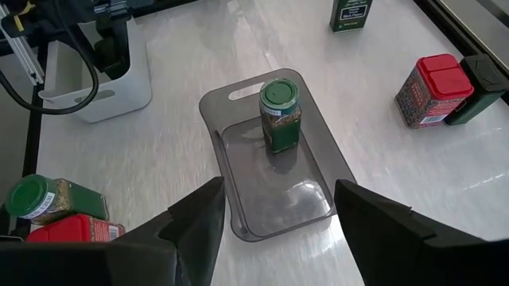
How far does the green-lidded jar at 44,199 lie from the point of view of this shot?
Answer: Roughly 27 cm
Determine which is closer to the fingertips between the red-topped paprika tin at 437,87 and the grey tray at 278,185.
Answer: The grey tray
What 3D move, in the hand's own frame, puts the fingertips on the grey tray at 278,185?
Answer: 2 cm to the right / 12 cm down / 22 cm forward
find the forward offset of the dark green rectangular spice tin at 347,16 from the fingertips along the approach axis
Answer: Roughly 40 cm
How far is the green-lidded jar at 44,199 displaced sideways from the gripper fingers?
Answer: 23 cm to the left
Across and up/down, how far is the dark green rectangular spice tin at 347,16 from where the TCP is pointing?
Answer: 15 cm to the right / 11 cm up
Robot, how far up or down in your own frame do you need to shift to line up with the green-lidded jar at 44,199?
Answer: 9 cm down
